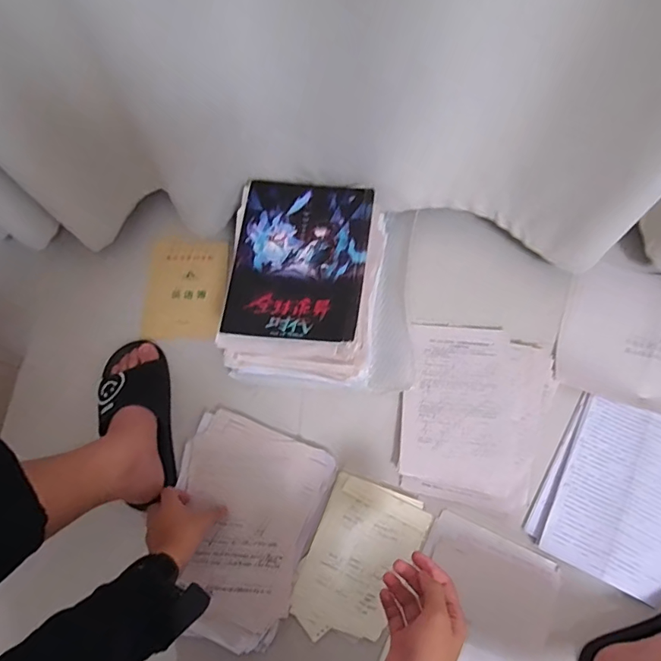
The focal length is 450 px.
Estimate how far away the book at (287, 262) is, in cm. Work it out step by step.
Endpoints: (308, 184), (286, 340)
Actual size: about 23.1 cm
Size in pixels = sqrt((308 - 286)^2 + (340 - 184)^2) = 158 px
Distance = focal length * actual size / size in pixels = 450 * 23.1 / 158 = 65.8 cm
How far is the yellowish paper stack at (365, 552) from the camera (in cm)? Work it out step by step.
Endpoints: (381, 485), (315, 642)
Actual size: about 26.0 cm
Size in pixels = sqrt((381 - 315)^2 + (642 - 485)^2) = 170 px
Distance = focal length * actual size / size in pixels = 450 * 26.0 / 170 = 68.8 cm
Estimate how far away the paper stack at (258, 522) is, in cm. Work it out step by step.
Endpoints: (272, 429), (198, 637)
Actual size: about 33.5 cm
Size in pixels = sqrt((272 - 198)^2 + (637 - 429)^2) = 221 px
Distance = focal length * actual size / size in pixels = 450 * 33.5 / 221 = 68.2 cm
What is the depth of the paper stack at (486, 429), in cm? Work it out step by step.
Endpoints: (479, 327), (479, 509)
Actual size: about 29.6 cm
Size in pixels = 509 - 327 = 182 px
Distance = focal length * actual size / size in pixels = 450 * 29.6 / 182 = 73.2 cm
